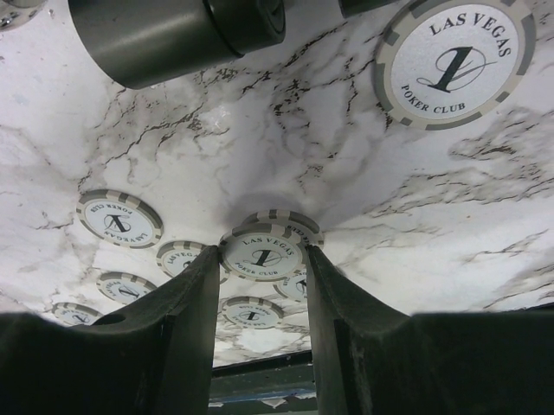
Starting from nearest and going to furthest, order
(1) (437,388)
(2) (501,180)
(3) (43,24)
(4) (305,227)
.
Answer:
(1) (437,388) → (3) (43,24) → (2) (501,180) → (4) (305,227)

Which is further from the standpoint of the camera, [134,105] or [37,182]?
[37,182]

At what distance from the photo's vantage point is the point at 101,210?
156mm

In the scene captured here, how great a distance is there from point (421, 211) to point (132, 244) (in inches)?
5.50

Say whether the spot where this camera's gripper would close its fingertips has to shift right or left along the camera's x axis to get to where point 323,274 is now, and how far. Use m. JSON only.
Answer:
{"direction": "right", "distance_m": 0.020}

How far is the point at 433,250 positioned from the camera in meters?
0.156

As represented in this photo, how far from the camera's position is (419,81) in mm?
98

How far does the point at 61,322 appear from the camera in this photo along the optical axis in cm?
26.9

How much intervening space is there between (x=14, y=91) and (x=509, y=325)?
14.9 cm

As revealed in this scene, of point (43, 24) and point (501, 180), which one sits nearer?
point (43, 24)

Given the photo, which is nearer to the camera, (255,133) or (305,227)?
(255,133)

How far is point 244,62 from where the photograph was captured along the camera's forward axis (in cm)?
10.0

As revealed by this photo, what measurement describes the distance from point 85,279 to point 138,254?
0.190 feet

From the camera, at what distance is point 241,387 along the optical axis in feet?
1.206

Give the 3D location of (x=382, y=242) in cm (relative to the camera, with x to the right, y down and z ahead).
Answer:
(4.7, 1.5, 15.5)

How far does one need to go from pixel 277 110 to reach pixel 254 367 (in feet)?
0.917

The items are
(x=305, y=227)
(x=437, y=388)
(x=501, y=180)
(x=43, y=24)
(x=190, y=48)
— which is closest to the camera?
(x=437, y=388)

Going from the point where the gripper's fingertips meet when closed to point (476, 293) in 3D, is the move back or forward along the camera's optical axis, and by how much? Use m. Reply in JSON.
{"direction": "forward", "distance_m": 0.031}

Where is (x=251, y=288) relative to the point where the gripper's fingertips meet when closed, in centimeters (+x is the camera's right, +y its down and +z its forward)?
(-1.0, 2.7, 5.1)

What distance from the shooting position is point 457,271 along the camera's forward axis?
0.545 feet

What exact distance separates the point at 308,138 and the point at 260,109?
0.064 ft

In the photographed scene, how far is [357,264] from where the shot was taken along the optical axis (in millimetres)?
170

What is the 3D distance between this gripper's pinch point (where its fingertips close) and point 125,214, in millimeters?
67

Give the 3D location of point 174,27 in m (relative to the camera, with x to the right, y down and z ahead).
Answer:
(-0.021, -0.036, 0.067)

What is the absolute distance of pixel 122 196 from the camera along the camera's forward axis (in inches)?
5.85

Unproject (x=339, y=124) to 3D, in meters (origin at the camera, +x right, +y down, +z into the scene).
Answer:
(0.020, -0.028, 0.112)

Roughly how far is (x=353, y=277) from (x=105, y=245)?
0.135 metres
